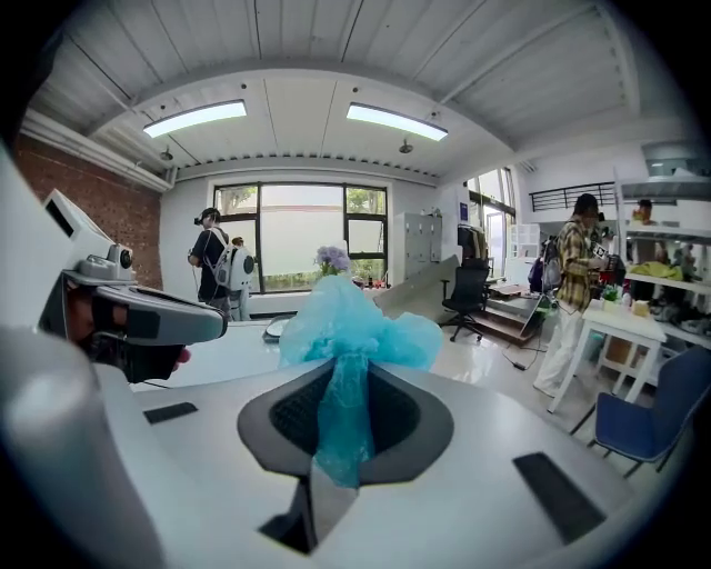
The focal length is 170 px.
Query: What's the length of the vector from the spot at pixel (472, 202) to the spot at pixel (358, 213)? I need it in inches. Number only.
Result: 144.8
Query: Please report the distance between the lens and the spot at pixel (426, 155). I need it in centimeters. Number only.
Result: 248.8
